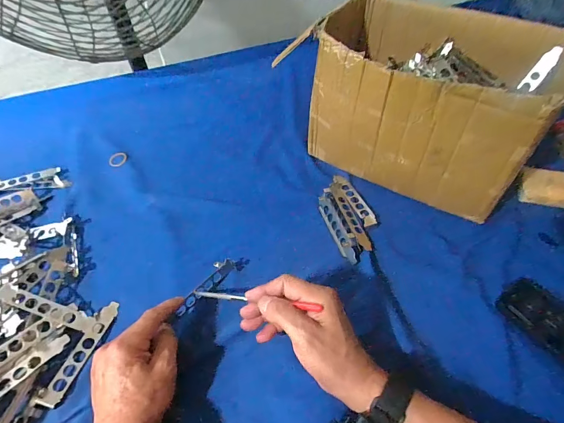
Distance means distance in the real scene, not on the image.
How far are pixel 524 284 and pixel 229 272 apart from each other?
354 mm

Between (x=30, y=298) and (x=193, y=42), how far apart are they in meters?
0.915

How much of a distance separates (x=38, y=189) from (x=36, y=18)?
381 mm

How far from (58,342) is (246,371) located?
0.689 ft

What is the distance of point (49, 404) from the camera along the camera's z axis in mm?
339

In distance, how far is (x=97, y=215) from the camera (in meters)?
0.521

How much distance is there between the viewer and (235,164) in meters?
0.584

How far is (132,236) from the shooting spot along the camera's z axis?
0.499 m

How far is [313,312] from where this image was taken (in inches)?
12.13

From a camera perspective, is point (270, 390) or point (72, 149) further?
point (72, 149)

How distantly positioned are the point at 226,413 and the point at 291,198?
0.298 metres

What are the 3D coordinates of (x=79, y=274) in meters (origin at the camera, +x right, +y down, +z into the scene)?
(-0.268, 0.084, 0.450)

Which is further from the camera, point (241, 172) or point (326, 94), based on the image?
point (241, 172)

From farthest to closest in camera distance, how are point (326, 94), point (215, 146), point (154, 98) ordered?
point (154, 98), point (215, 146), point (326, 94)

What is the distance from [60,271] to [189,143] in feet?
1.018

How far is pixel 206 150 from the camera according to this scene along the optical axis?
2.044 ft

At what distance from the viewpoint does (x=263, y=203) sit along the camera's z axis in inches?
20.42

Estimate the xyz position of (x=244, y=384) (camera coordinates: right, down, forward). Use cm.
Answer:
(-3.9, 18.3, 35.1)

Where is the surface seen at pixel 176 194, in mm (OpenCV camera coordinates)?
(-170, -26, 550)

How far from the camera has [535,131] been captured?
36.0 cm

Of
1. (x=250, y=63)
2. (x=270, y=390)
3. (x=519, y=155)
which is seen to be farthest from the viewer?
(x=250, y=63)

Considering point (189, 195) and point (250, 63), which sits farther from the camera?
point (250, 63)

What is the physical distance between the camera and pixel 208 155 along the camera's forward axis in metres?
0.612
